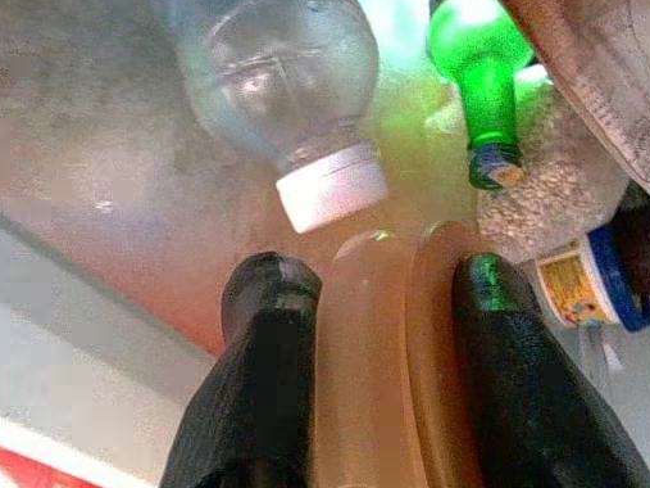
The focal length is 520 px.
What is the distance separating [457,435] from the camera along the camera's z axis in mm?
68

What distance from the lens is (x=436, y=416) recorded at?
68 millimetres

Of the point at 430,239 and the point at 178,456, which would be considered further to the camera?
the point at 430,239

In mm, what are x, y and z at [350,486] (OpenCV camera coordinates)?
(3, 32, 67)

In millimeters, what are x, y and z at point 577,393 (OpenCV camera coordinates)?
(30, 18, 60)

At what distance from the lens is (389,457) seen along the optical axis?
0.067 metres

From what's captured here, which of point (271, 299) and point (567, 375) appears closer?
point (567, 375)

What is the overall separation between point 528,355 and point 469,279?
0.021m

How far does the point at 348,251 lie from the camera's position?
9.8 cm

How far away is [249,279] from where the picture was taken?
9.5cm

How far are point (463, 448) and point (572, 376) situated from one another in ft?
0.056

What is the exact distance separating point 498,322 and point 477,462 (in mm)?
19

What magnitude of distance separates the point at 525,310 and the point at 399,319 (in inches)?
0.73

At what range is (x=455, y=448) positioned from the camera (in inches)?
2.62

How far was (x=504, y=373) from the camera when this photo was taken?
65 millimetres

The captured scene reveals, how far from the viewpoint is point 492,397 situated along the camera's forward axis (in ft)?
0.209

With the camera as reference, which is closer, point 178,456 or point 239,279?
point 178,456
